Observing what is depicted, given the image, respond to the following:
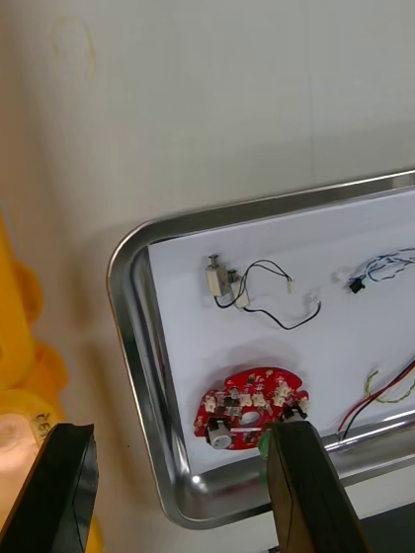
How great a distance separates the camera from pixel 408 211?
0.973 feet

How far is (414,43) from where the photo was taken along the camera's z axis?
10.09 inches

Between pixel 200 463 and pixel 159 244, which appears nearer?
pixel 159 244

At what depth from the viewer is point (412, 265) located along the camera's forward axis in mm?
315

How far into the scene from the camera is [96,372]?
11.21 inches

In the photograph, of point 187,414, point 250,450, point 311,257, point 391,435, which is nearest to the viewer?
point 311,257

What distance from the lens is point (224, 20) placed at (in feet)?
0.73

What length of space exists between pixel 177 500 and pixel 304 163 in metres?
0.27

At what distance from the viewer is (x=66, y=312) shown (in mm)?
264

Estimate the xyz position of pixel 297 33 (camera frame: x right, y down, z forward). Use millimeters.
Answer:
(57, -153, 236)

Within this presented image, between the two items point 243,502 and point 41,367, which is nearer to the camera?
point 41,367

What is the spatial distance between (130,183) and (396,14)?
0.673 feet

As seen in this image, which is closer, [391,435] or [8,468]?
[8,468]

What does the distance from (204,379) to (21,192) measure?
0.617ft

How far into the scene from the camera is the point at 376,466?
1.150 ft

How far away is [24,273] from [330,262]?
21.6cm

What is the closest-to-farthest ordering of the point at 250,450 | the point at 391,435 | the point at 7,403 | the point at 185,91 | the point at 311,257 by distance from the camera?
the point at 7,403
the point at 185,91
the point at 311,257
the point at 250,450
the point at 391,435

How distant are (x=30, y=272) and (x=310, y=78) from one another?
22.2cm

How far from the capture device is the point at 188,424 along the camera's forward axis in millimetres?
315

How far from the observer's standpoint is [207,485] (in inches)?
13.06

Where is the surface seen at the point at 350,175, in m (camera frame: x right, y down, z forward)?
(0.102, -0.073, 0.278)

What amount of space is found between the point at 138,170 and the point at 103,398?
171mm

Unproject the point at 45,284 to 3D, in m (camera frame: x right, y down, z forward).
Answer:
(-0.108, 0.006, 0.254)
